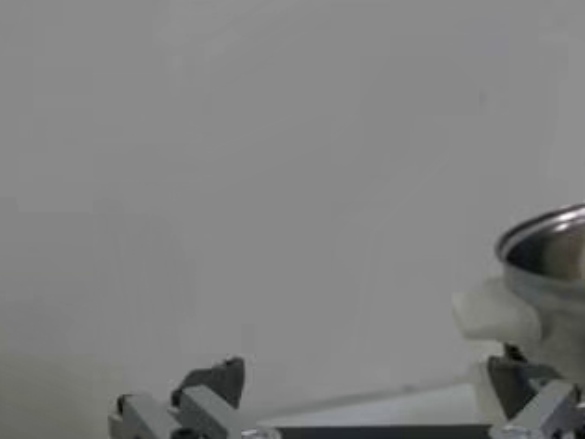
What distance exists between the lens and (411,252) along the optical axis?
0.70 metres

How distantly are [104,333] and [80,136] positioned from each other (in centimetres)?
23.4

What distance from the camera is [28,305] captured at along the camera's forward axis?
751mm

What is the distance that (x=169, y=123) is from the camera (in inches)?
27.62

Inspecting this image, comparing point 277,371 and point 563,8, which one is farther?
point 277,371

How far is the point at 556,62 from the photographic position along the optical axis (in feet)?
2.13

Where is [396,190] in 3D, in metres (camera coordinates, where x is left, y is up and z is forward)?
(-0.119, 0.033, 0.690)

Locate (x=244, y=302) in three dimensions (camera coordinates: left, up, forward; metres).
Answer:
(0.056, -0.098, 0.727)

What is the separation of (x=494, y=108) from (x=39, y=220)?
538mm

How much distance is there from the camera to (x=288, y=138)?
691 mm

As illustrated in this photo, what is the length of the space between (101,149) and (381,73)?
329 mm

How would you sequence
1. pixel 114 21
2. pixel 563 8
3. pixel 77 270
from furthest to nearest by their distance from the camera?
pixel 77 270 > pixel 114 21 > pixel 563 8

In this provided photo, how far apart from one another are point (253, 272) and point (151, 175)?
0.529ft

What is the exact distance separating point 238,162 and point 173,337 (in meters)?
0.22

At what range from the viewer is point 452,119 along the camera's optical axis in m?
0.67

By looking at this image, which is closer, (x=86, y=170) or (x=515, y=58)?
(x=515, y=58)

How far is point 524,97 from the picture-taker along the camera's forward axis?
0.66m

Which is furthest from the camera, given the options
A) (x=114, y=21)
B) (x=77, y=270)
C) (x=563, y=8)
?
(x=77, y=270)

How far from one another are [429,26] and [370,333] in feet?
1.16

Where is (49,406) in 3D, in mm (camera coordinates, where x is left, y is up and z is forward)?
(299, -230, 770)

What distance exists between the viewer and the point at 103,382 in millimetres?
759

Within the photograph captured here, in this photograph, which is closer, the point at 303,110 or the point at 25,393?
the point at 303,110

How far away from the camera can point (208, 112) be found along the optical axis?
695 millimetres
